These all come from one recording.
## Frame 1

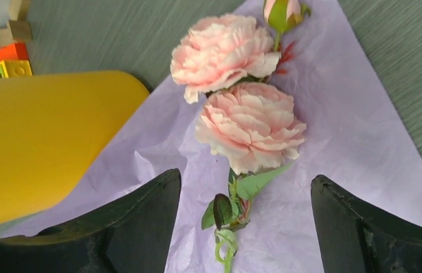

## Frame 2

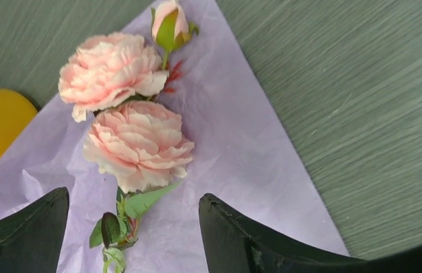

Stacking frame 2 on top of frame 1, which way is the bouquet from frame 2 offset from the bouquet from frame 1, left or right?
left
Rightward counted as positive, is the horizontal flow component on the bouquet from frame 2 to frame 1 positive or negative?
positive
